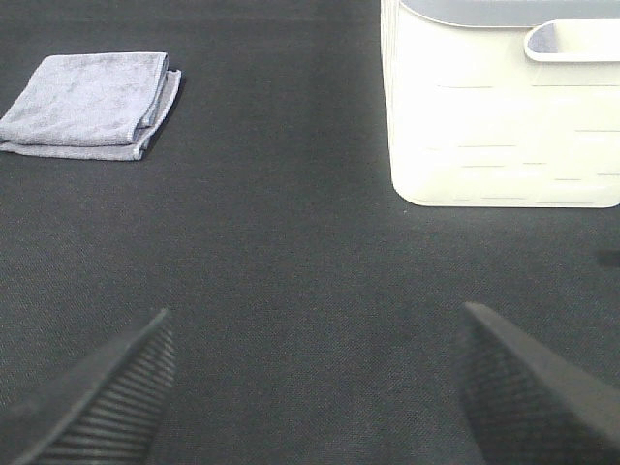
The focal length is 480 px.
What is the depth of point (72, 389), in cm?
8.1
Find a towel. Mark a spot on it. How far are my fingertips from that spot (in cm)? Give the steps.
Where the fingertips would meet: at (311, 341), depth ≈ 12.0 cm
Towel: at (92, 102), depth ≈ 55.4 cm
Forward = object depth - fingertip depth = 55.4 - 12.0 = 43.4 cm
Right of the fingertips ≈ -24.7 cm
Down from the fingertips ≈ -16.0 cm
Total distance = √(forward² + right² + down²) = √(43.4² + (-24.7)² + (-16.0)²) = 52.4 cm
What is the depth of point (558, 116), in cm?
35.8
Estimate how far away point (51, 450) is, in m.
0.07
